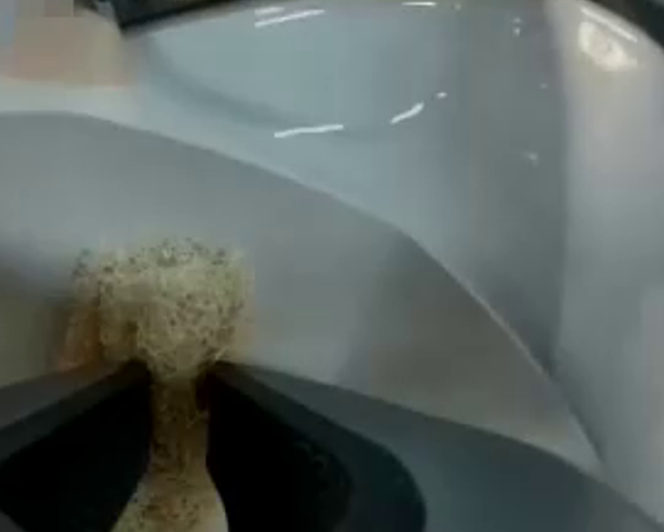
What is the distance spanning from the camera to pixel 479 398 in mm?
163

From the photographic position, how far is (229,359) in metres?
0.110

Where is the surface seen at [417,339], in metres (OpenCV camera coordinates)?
(0.034, 0.029, 0.155)

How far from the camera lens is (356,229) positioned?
136 mm

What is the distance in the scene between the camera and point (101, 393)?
0.074 metres

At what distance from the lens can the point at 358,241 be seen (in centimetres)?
13.8

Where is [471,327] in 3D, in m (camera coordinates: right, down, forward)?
(0.055, 0.024, 0.155)

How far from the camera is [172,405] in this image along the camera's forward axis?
10.3 centimetres

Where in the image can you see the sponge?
[158,295]

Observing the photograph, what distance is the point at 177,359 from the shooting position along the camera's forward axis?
104 mm

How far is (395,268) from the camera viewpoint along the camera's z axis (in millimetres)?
145
